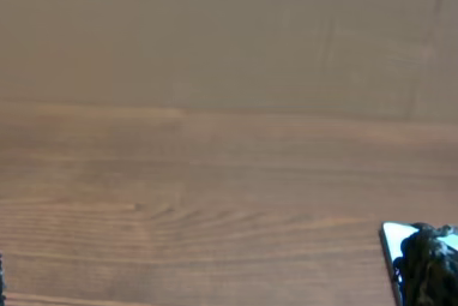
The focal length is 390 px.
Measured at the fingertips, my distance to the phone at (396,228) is 357 millimeters.
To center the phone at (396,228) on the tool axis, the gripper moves 202 millimeters to the right and 190 millimeters down.
